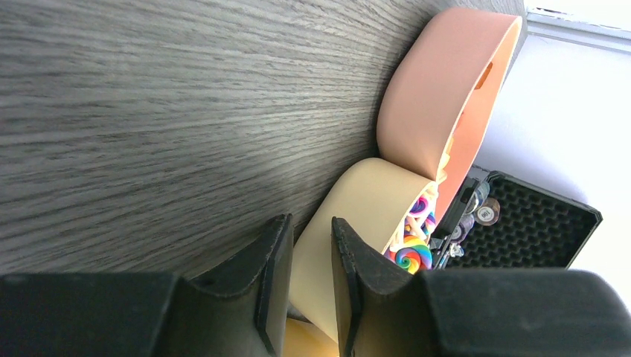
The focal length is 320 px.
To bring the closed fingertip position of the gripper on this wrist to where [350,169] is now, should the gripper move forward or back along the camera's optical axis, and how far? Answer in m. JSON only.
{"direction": "forward", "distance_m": 0.029}

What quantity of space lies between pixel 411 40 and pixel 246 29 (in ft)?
0.400

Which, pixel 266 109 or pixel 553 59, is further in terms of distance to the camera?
pixel 553 59

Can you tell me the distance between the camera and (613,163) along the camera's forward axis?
0.577 meters

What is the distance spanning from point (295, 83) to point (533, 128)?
0.687 metres

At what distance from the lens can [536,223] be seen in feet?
2.086

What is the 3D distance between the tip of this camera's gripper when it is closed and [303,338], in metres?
0.062

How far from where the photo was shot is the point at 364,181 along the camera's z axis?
16.8 centimetres

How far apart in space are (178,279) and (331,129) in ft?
0.394

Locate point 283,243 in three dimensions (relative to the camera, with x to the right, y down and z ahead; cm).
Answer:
(-1.1, 2.1, 10.8)

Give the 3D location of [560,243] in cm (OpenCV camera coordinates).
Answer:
(48.4, 12.4, 62.6)

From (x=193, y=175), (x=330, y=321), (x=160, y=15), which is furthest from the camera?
(x=330, y=321)

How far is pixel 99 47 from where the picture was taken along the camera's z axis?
0.060 metres

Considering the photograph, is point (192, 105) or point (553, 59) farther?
point (553, 59)

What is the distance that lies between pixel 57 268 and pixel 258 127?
2.56 inches

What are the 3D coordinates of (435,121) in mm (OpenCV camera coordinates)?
(58, -29, 155)

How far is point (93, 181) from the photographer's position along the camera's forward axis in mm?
71

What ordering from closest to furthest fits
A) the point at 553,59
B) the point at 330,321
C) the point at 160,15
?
1. the point at 160,15
2. the point at 330,321
3. the point at 553,59

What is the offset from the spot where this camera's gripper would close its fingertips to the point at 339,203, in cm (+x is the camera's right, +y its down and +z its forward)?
(1.5, -0.6, 1.5)

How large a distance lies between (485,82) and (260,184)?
0.194m

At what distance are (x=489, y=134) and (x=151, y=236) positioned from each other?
72.8cm

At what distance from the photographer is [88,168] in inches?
2.70

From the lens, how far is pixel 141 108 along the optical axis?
0.236 feet

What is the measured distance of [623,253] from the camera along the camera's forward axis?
59.6 centimetres

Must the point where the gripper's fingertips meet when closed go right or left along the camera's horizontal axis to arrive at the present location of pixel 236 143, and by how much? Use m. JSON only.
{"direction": "left", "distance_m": 0.022}

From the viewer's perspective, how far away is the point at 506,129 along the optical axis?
65.9 centimetres

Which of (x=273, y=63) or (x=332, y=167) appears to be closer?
(x=273, y=63)
